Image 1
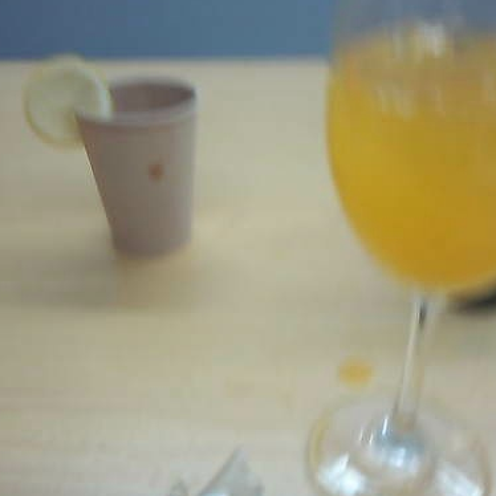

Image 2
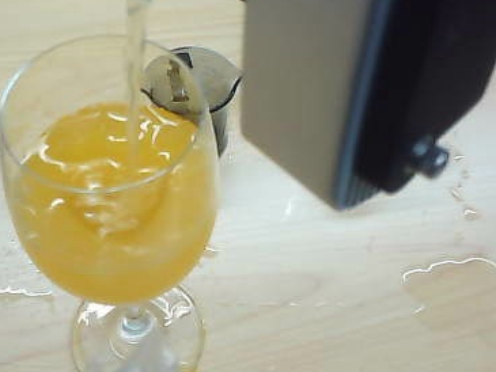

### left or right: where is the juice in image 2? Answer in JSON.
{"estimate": "left"}

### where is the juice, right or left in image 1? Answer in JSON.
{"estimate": "right"}

